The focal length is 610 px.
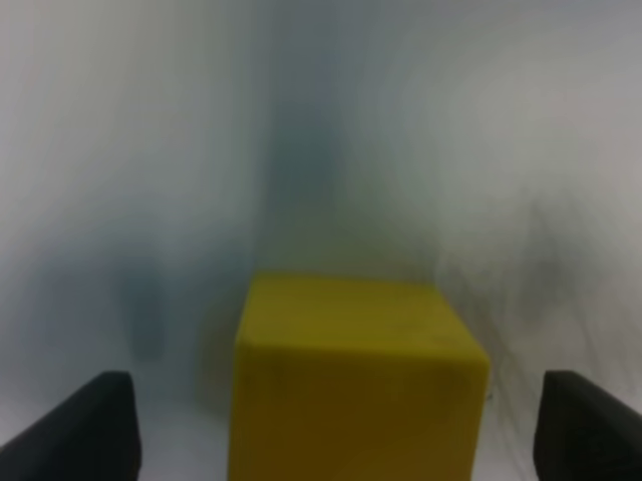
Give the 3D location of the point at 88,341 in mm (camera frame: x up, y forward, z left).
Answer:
(-22, 142, 55)

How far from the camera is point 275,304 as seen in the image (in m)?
0.120

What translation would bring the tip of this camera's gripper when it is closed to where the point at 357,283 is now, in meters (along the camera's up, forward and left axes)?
(0.021, 0.016, -0.004)

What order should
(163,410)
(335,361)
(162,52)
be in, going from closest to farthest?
(335,361) → (162,52) → (163,410)

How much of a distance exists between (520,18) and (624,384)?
91mm

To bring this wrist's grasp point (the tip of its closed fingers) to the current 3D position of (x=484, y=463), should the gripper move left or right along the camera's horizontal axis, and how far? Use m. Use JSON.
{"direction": "right", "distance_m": 0.019}

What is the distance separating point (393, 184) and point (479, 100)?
26mm

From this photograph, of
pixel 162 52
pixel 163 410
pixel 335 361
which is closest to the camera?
pixel 335 361

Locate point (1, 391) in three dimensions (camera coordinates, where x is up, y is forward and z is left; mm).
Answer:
(-35, 144, 76)

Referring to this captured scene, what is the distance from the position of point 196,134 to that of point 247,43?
0.86 inches

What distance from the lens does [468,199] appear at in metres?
0.138

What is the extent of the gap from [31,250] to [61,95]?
0.035 metres

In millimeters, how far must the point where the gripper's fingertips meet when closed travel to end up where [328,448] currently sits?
19

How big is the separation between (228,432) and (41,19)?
91 millimetres

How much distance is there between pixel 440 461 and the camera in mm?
92

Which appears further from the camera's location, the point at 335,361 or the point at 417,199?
the point at 417,199

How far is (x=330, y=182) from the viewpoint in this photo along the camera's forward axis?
5.33 inches

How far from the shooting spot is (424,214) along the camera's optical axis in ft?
0.454

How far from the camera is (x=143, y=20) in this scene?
0.410ft

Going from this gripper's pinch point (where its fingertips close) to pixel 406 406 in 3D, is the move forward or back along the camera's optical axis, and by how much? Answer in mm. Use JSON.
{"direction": "back", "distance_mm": 19}

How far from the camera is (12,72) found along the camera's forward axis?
0.126 metres

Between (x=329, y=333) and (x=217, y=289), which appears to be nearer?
(x=329, y=333)

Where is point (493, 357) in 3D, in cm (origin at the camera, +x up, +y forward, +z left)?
(-2.7, 14.8, -4.0)

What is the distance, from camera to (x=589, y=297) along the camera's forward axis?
14.5cm

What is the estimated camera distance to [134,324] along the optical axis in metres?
0.142

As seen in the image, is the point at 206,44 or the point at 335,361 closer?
the point at 335,361
